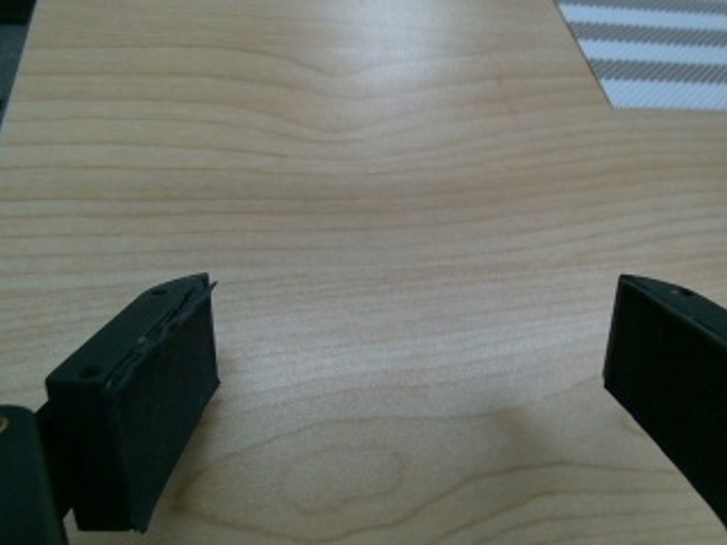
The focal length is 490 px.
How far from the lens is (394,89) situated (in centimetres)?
16.1

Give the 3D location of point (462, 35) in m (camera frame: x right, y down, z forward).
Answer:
(0.036, -0.087, 0.180)

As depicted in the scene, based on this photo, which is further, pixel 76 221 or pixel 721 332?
pixel 76 221

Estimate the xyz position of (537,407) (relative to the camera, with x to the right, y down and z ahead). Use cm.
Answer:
(4.1, 3.2, 11.4)

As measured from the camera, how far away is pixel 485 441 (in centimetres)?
10.9

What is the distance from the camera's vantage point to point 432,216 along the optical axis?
137 millimetres

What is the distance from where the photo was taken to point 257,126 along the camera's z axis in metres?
0.14

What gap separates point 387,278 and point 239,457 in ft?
0.18

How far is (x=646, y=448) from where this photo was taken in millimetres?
113

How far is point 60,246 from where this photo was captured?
0.12 metres

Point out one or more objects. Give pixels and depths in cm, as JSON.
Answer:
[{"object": "desk", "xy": [364, 205], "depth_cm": 13.6}, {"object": "striped mat", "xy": [716, 53], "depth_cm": 19.9}]

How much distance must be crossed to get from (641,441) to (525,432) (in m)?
0.03

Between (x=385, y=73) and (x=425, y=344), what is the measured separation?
95 mm

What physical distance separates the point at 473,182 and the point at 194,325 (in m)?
0.10

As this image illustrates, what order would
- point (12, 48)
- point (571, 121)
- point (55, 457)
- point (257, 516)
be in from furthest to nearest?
point (12, 48), point (571, 121), point (257, 516), point (55, 457)

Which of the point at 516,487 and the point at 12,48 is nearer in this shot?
the point at 516,487

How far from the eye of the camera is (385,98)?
0.517ft

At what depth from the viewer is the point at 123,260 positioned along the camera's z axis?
11.8cm
